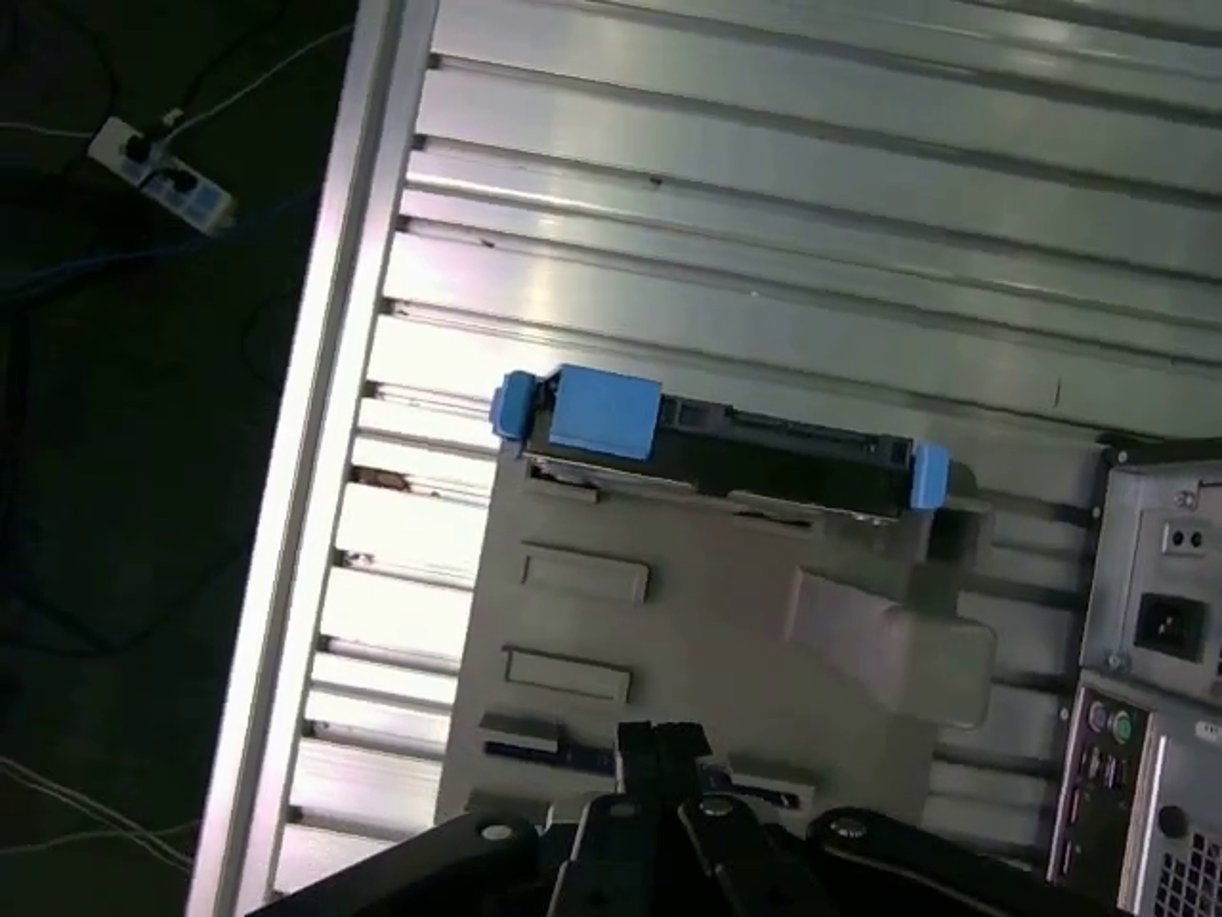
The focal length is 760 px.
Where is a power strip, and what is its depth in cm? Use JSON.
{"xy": [163, 170], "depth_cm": 116.5}
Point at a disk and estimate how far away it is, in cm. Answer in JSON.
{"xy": [726, 461], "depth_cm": 19.9}
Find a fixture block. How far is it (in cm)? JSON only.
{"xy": [726, 612], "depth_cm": 34.3}
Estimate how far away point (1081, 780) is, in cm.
32.9
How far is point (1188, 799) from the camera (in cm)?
27.6
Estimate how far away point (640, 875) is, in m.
0.094
